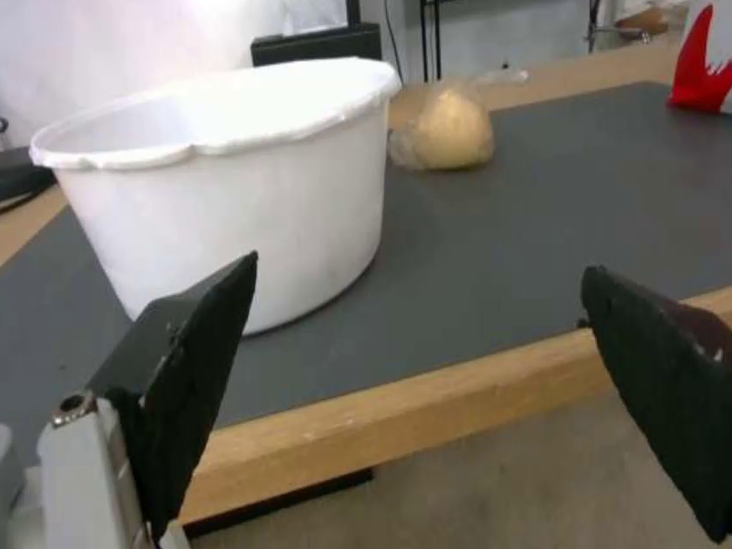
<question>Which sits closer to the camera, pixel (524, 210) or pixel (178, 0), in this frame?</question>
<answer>pixel (524, 210)</answer>
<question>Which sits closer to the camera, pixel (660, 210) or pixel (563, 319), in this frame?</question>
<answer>pixel (563, 319)</answer>
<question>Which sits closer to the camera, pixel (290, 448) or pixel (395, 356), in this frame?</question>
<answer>pixel (290, 448)</answer>
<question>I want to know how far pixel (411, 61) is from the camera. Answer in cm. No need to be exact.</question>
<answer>295</answer>
